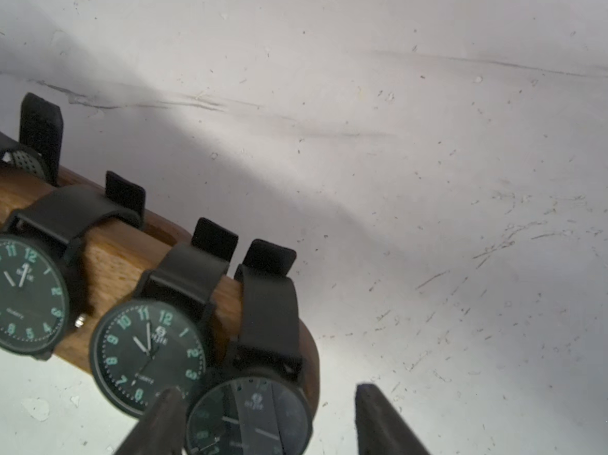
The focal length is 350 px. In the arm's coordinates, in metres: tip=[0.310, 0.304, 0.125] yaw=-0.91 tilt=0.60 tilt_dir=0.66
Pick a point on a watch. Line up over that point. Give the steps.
Watch: at (248, 428)
Going straight down, the gripper lands at: (267, 395)
Error right in the picture ≈ -0.005 m
Error up in the picture ≈ -0.010 m
Picture right, in the arm's axes = (cos(yaw), sin(yaw)) = (cos(-0.91), sin(-0.91)) = (0.614, -0.790)
Picture up, in the arm's axes = (-sin(yaw), cos(yaw)) = (0.790, 0.614)
Move = error right × picture right + error up × picture up = -0.005 × (0.614, -0.790) + (-0.010) × (0.790, 0.614) = (-0.011, -0.002) m
Goal = tip + move = (0.310, 0.304) + (-0.011, -0.002) = (0.299, 0.302) m
Length of the move = √((-0.011)² + (-0.002)²) = 0.011 m
Already lined up (within 0.02 m)? 0.011 < 0.02, so yes
